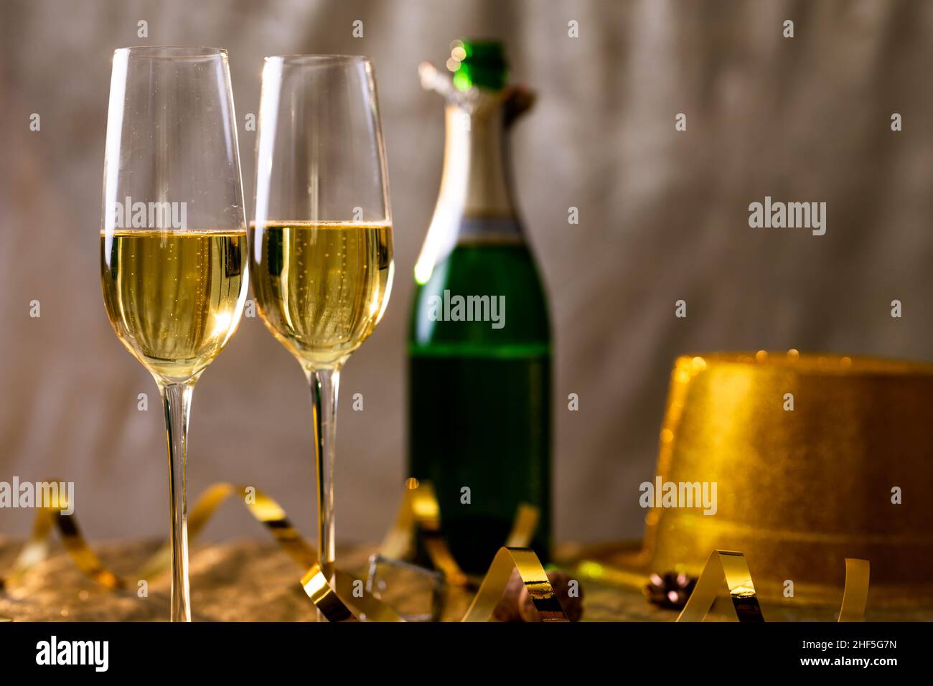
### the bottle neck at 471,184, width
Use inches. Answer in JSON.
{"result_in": 1.7}

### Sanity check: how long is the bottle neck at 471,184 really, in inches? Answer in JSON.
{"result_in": 4.5}

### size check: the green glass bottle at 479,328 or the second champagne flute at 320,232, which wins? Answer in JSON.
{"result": "green glass bottle"}

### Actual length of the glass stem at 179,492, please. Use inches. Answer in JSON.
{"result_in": 3.9}

